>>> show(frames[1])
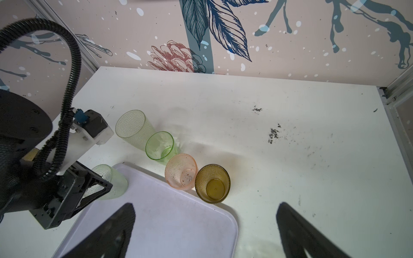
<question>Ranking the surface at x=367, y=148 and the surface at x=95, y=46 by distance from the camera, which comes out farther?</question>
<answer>The surface at x=95, y=46</answer>
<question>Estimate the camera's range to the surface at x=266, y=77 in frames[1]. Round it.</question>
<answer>Roughly 21 inches</answer>
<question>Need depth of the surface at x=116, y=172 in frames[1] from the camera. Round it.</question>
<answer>Roughly 14 inches</answer>
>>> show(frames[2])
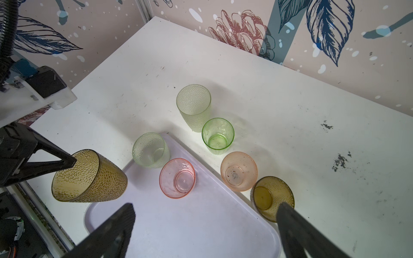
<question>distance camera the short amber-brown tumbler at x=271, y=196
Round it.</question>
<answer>Roughly 13 inches</answer>
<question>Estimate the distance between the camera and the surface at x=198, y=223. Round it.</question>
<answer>Roughly 13 inches</answer>
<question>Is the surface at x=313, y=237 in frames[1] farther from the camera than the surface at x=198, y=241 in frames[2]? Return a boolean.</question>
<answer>False</answer>
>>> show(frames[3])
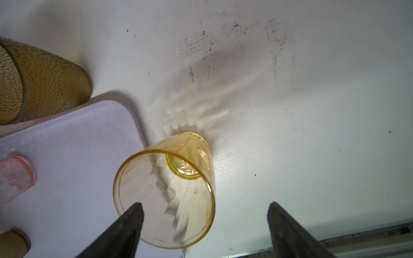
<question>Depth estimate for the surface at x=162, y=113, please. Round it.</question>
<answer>Roughly 7 inches</answer>
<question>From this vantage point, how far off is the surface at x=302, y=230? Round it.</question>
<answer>Roughly 3 inches</answer>
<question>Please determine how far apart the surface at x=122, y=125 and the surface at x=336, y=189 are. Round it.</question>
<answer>Roughly 11 inches</answer>
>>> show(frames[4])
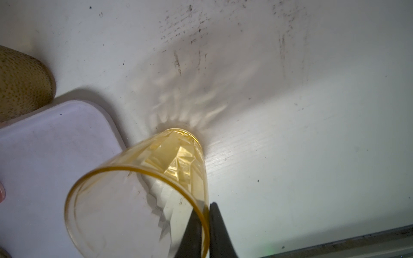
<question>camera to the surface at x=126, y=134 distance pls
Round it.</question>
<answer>Roughly 6 inches</answer>
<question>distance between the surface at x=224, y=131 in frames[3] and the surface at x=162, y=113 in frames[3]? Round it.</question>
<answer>Roughly 3 inches</answer>
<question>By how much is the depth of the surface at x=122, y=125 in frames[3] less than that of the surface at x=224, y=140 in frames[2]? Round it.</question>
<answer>8 inches</answer>
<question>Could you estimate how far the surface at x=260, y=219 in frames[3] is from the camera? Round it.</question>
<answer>Roughly 8 inches</answer>
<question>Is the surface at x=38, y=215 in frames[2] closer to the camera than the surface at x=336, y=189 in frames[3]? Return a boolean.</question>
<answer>False</answer>
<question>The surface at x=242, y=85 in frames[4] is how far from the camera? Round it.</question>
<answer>Roughly 6 inches</answer>
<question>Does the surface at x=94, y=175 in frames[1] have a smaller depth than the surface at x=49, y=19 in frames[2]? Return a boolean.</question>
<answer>True</answer>
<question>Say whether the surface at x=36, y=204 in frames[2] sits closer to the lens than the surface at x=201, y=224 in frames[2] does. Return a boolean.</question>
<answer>False</answer>
